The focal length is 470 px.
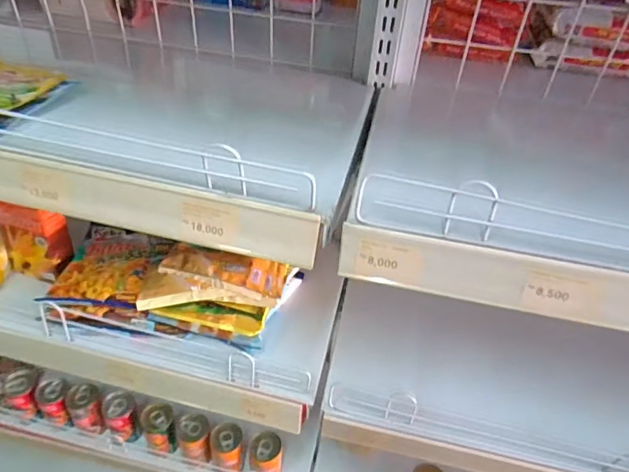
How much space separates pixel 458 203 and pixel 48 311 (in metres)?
0.511

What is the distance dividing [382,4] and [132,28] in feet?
1.247

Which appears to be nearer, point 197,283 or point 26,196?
point 26,196

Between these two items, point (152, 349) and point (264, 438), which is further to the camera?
point (264, 438)

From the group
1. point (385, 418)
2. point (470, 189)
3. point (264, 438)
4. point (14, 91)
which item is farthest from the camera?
point (264, 438)

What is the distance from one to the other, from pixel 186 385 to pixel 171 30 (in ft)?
1.782

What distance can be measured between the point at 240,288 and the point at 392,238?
9.75 inches

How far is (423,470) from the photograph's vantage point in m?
0.702

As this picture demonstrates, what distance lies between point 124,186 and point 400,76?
14.20 inches

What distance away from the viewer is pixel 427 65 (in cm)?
65.7

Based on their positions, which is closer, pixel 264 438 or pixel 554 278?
pixel 554 278

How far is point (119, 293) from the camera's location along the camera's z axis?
1.919ft

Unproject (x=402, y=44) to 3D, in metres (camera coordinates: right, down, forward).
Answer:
(0.104, -0.225, 0.548)

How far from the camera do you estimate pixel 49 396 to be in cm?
79.7

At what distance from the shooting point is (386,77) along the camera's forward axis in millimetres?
568

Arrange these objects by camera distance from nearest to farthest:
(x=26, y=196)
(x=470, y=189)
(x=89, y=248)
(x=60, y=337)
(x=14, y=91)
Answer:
(x=470, y=189) < (x=26, y=196) < (x=14, y=91) < (x=60, y=337) < (x=89, y=248)

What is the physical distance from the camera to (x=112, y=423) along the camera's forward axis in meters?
0.780

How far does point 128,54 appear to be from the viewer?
0.667m

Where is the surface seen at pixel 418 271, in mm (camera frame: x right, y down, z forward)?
(78, 26, 346)

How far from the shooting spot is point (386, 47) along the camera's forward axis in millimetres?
545

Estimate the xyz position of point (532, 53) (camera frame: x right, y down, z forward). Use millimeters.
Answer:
(295, -248, 633)

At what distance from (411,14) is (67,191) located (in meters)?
0.406

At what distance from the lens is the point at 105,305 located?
59.2 cm
